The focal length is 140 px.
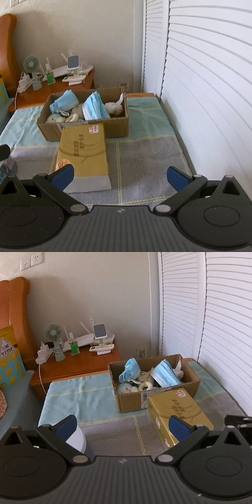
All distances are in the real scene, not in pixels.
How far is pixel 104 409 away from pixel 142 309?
31.29 inches

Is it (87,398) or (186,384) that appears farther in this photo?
(87,398)

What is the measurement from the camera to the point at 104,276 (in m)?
0.742

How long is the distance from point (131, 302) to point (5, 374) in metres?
0.888

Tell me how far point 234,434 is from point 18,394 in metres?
0.778

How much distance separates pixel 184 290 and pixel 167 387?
0.544 metres

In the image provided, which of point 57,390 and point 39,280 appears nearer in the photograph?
point 57,390

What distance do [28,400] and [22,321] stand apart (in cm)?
44.4

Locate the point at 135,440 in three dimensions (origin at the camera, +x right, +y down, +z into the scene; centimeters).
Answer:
(2.1, 13.5, 29.3)

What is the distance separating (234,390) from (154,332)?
0.756 meters

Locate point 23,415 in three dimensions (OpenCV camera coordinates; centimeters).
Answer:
(-46.9, 17.0, 52.7)

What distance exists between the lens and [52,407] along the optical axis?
0.387m

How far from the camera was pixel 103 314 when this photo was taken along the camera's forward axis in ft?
2.901

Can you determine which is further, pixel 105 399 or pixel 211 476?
pixel 105 399

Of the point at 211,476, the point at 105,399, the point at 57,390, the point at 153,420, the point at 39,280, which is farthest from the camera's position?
the point at 39,280

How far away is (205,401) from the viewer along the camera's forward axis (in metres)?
0.357

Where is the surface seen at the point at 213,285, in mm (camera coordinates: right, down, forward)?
(294, -312, 343)

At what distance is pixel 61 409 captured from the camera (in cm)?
38.1

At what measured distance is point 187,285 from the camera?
0.530m

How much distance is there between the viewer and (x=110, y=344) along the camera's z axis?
0.771 meters

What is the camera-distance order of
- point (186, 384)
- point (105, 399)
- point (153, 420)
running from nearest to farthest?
point (153, 420) → point (186, 384) → point (105, 399)

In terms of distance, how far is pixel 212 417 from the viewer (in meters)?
0.309

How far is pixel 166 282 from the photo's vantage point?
709 mm
